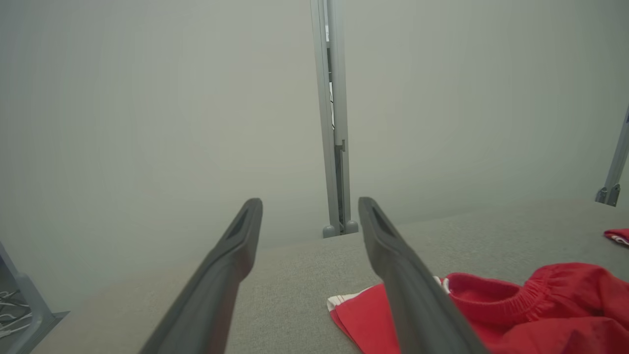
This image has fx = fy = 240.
* **the surface at <59, 191> distance from viewpoint:** 61.5 centimeters
* **further back: the surface at <359, 326> or the surface at <569, 128>:** the surface at <569, 128>
* **the surface at <167, 182> depth value:** 65.7 centimeters
* **the surface at <227, 99> depth (from camera):** 60.9 centimeters
* **3D dist the surface at <227, 99> to the surface at <359, 326>:** 58.0 centimeters
* **depth reading for the surface at <519, 70>:** 67.9 centimeters
